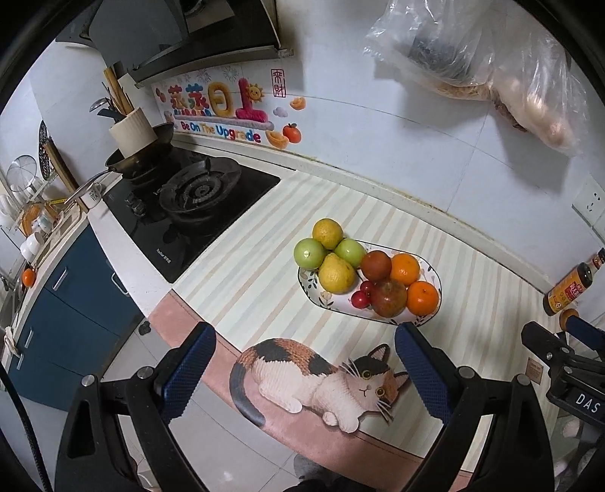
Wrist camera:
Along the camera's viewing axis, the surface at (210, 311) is 40.7 cm out.
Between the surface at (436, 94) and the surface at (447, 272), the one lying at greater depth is the surface at (447, 272).
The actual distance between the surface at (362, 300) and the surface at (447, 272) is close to 22.0 cm.
